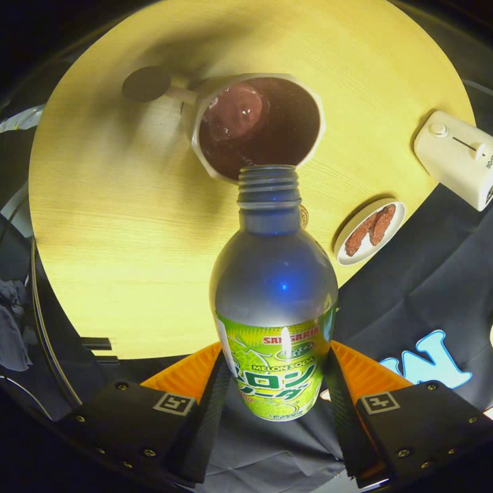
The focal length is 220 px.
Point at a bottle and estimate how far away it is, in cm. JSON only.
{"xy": [273, 276], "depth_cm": 8.4}
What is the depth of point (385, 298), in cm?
67.5
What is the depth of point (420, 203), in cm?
53.8
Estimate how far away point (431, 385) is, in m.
0.065
